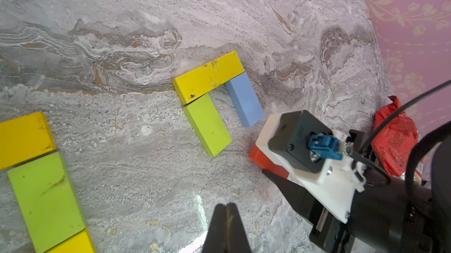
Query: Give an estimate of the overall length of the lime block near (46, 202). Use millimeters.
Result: 60
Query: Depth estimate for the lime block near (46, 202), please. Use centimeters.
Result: 15.2
